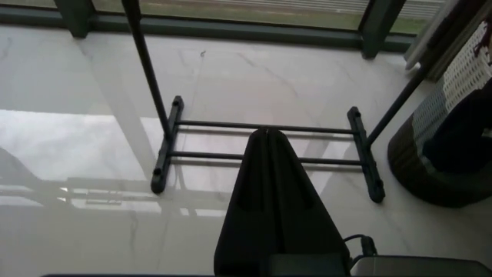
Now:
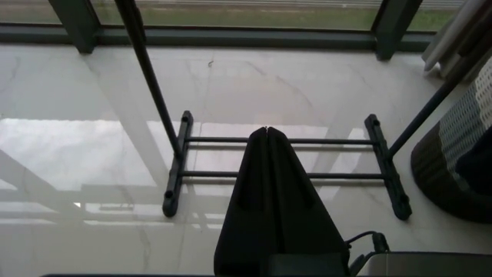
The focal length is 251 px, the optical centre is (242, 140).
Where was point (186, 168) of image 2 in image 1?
[175, 149]
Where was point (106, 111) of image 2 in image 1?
[99, 94]
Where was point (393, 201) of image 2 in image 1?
[369, 186]
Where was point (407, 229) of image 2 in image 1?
[380, 211]
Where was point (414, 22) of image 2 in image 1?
[396, 24]
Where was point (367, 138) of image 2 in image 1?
[349, 128]
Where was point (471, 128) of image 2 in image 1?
[438, 116]
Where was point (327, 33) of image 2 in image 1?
[316, 30]
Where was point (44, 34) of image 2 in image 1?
[37, 16]
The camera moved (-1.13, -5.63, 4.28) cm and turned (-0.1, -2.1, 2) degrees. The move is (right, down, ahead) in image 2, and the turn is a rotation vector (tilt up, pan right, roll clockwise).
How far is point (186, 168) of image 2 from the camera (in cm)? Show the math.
In image 1: (175, 149)
Lens distortion: small
With the camera's turn undone = (175, 149) rotated by (0.1, 2.1, -2) degrees = (185, 151)
Disparity in y = 151 - 168 = -17 px
Pixels from centre = 151 - 140 = 11 px
Depth = (focal length * move down - pixels from centre * move ahead) / disparity = (251 * (-5.63) - 11 * 4.28) / (-17) = (-1413.13 - 47.08) / (-17) = -1460.21 / (-17) = 85.9 cm
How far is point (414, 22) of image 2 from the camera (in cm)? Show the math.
In image 1: (396, 24)
Lens distortion: small
With the camera's turn undone = (396, 24) rotated by (0.1, 2.1, -2) degrees = (405, 15)
Disparity in x = 405 - 414 = -9 px, too small to triangulate
Depth by eye: about 124.5 cm
